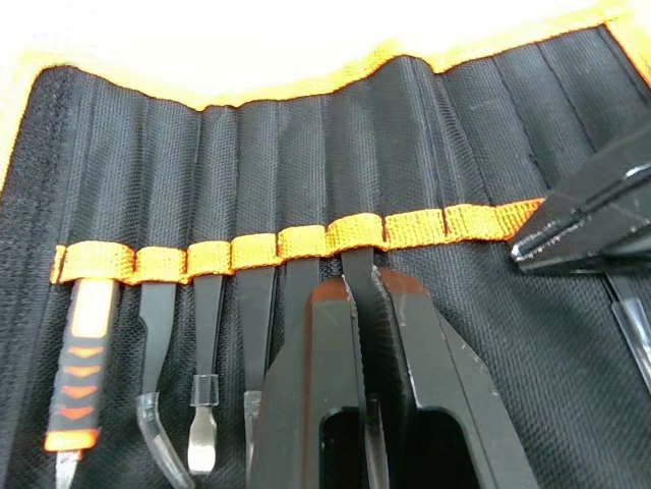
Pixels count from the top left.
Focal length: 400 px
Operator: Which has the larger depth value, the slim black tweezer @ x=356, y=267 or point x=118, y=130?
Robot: point x=118, y=130
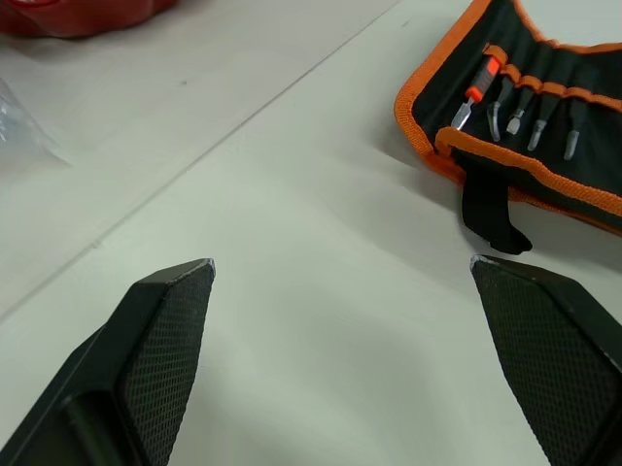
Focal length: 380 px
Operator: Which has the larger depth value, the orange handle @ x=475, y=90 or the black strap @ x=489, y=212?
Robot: the orange handle
